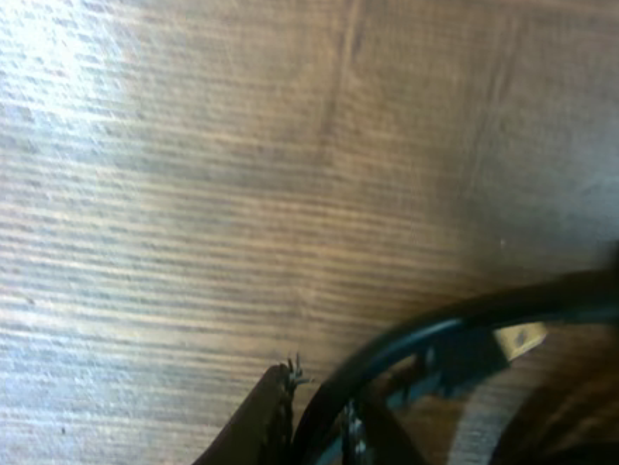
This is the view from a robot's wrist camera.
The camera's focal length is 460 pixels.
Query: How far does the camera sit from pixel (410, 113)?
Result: About 4.2 inches
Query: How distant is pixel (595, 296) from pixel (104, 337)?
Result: About 5.0 inches
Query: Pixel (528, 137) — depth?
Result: About 4.2 inches
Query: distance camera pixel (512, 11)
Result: About 3.9 inches
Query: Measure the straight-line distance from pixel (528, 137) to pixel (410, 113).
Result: About 1.2 inches
